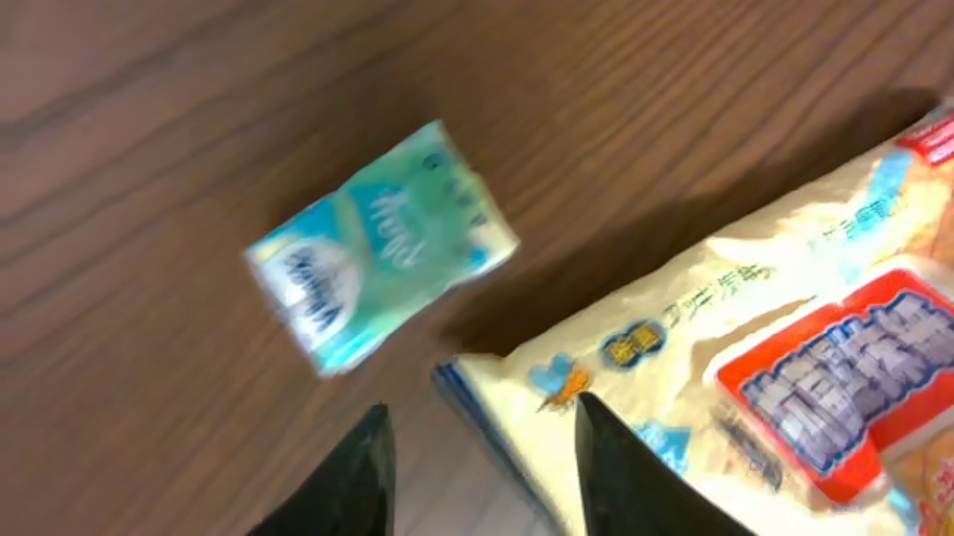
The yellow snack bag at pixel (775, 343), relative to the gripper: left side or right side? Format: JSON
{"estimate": "right"}
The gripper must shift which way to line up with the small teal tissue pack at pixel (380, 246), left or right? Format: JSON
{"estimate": "left"}
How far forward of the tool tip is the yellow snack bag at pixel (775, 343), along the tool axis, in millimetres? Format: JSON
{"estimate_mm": 57}
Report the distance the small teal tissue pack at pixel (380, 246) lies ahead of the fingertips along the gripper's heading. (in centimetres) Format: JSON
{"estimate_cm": 6.8}
